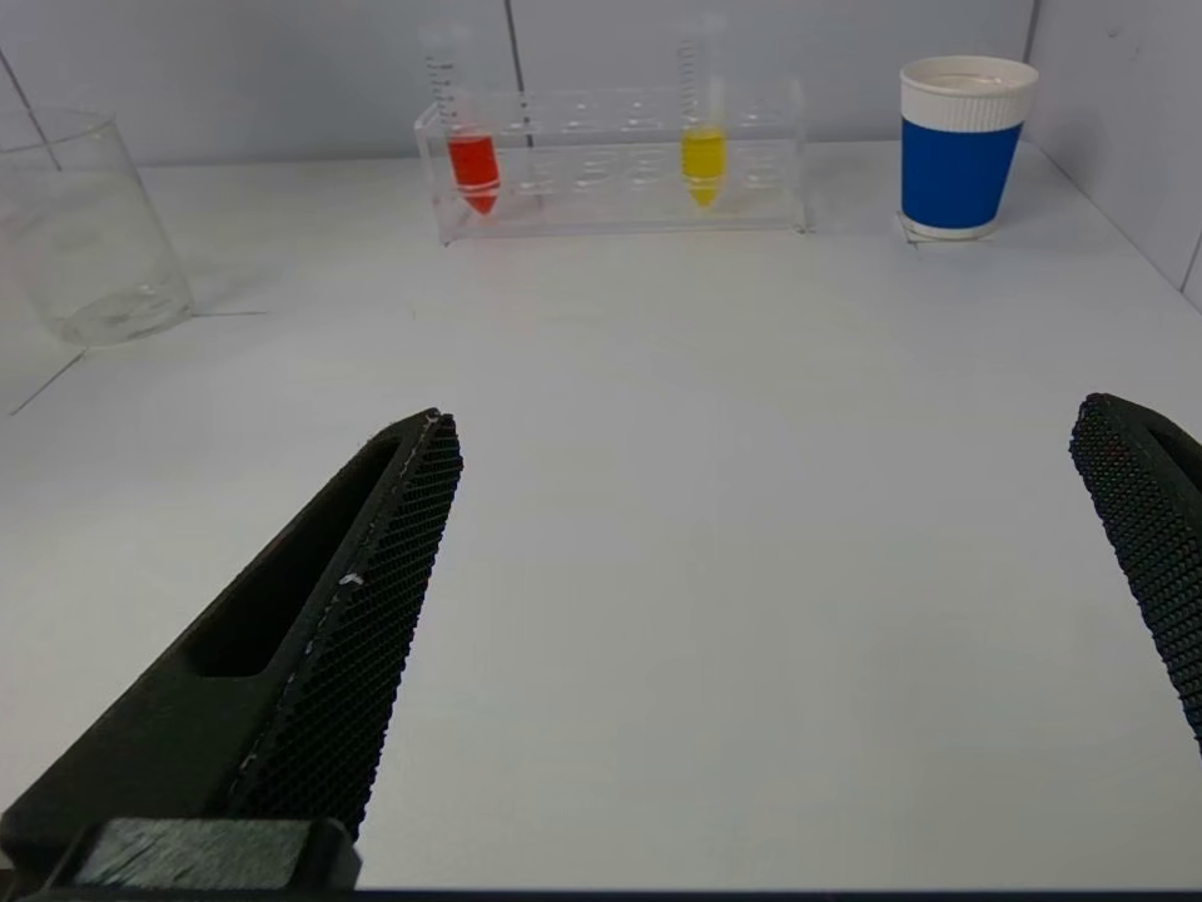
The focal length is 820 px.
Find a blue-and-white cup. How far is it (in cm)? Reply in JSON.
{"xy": [967, 92], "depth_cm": 44.3}
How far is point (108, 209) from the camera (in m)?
0.416
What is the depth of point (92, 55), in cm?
62.7
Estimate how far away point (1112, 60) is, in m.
0.509
